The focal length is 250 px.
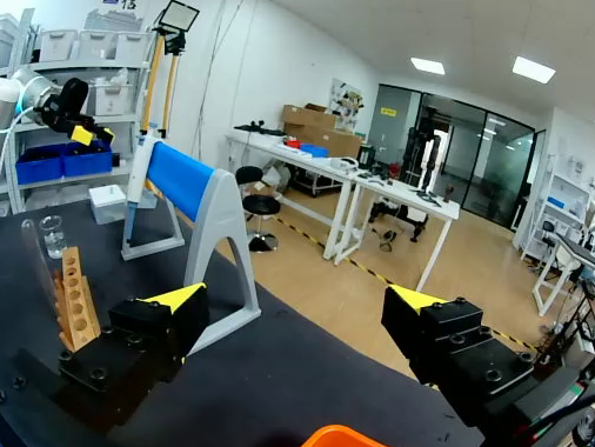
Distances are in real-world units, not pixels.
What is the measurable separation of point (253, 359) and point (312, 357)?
0.308 feet

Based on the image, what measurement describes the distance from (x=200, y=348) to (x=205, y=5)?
116.86 inches

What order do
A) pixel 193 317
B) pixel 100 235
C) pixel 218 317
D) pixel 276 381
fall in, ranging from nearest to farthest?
pixel 193 317 → pixel 276 381 → pixel 218 317 → pixel 100 235

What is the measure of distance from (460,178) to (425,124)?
2873mm

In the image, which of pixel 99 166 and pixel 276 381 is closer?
pixel 276 381

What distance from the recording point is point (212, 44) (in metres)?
2.071

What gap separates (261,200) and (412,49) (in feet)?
11.554

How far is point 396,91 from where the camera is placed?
16.410ft

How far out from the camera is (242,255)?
1.093 ft

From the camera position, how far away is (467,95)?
12.688 feet

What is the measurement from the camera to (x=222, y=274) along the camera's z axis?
512mm

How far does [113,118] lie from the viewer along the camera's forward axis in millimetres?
1308

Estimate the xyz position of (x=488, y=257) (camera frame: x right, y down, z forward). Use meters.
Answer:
(2.551, 0.519, 2.588)

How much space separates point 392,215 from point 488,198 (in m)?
2.880

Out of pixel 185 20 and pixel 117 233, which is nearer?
pixel 117 233

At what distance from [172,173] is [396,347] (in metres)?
1.496

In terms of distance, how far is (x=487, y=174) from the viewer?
13.406 ft

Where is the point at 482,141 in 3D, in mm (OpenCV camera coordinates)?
(3958, -1630, 3984)

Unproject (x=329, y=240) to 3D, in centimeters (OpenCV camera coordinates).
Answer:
(26.2, 14.0, 201.2)

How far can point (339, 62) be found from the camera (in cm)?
378.7

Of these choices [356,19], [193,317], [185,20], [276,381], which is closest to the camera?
[193,317]

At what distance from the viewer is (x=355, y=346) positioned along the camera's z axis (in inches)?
50.51

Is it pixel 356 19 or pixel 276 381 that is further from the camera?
pixel 356 19
